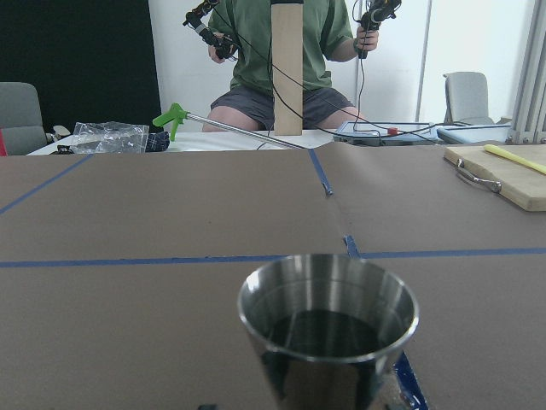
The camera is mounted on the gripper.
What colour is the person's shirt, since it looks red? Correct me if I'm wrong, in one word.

Green

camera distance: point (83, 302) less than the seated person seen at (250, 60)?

yes

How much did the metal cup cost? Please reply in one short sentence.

I can't tell the cup's price from a photo.

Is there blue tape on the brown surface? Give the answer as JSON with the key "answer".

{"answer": "yes"}

